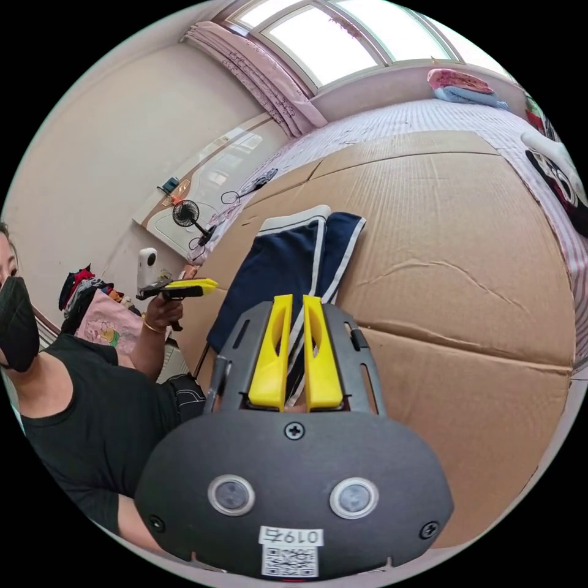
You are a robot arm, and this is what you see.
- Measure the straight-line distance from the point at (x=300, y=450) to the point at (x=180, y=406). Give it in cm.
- Approximately 56.6 centimeters.
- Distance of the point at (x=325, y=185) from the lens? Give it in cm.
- Approximately 62.9 centimeters.
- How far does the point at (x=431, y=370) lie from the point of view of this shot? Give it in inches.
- Roughly 7.1 inches.
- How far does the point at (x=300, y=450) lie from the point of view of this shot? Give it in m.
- It's roughly 0.039 meters from the lens.
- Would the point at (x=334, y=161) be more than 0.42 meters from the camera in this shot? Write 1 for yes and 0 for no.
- 1
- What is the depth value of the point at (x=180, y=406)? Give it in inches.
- Roughly 15.3 inches.
